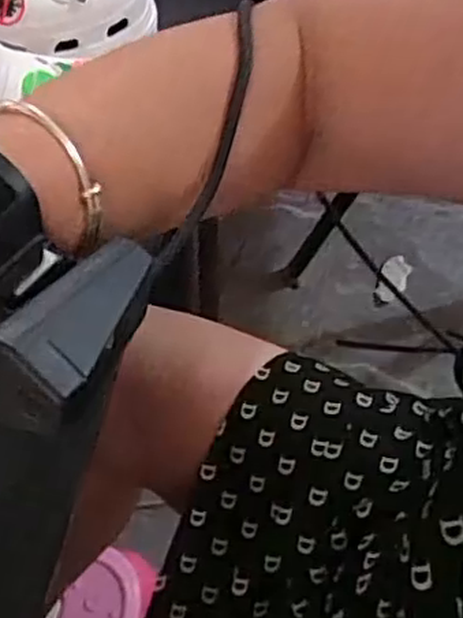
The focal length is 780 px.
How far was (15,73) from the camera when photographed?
0.404m

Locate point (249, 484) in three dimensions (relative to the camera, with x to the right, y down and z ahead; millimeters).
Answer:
(11, 131, 601)

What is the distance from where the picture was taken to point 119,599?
3.088 feet

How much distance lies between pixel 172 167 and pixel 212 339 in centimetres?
39.0

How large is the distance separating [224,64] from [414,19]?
74 mm

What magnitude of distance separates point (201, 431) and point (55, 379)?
0.410 meters

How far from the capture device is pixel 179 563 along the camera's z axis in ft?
1.963

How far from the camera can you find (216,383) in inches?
24.97

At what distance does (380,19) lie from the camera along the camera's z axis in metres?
0.310

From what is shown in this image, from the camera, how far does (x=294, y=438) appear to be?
594mm

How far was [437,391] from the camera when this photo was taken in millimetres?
1269

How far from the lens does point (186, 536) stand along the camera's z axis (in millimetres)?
602

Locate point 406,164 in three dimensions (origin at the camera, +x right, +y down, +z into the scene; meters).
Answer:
(0.069, -0.058, 0.319)

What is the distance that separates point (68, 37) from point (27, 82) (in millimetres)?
82

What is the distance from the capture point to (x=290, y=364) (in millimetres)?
637

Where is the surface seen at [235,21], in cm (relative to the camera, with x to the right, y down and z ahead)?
(0.1, -12.4, 33.1)
